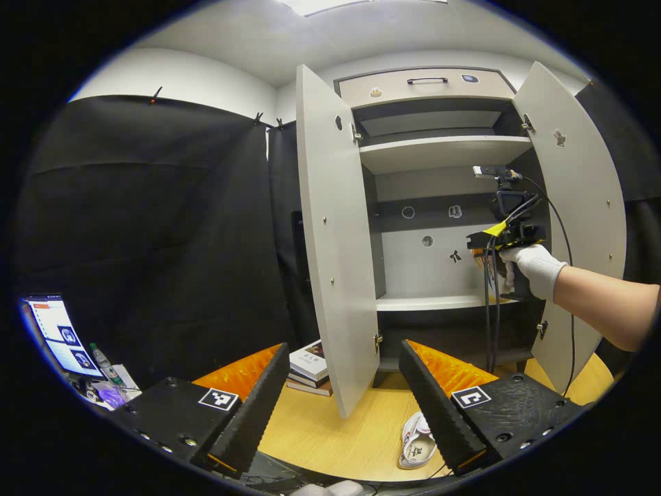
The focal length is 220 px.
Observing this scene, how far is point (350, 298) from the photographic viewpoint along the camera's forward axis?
13.85 inches

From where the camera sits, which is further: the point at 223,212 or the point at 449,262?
the point at 223,212

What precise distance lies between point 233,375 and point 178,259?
0.766 meters

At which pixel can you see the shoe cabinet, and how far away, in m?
(440, 149), 0.425 m

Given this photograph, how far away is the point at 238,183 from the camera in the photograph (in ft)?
2.877

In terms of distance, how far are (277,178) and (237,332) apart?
833 mm

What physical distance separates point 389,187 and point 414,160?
15.3 centimetres

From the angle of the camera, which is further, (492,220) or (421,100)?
(492,220)

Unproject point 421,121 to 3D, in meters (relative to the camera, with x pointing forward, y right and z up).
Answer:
(0.514, 0.259, 0.431)

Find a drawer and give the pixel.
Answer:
(427, 87)

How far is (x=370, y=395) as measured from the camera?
492 millimetres

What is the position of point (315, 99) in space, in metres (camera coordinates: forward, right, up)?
(0.279, -0.030, 0.270)

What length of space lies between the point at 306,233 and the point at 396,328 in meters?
0.589

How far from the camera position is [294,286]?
1035mm

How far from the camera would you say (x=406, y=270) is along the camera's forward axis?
65.9 centimetres

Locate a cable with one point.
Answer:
(497,324)

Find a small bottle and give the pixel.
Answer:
(100, 357)

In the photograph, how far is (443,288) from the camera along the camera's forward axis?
617 mm

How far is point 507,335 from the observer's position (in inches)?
17.45

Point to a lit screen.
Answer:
(58, 335)

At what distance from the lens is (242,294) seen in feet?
2.876

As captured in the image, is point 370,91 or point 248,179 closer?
point 370,91
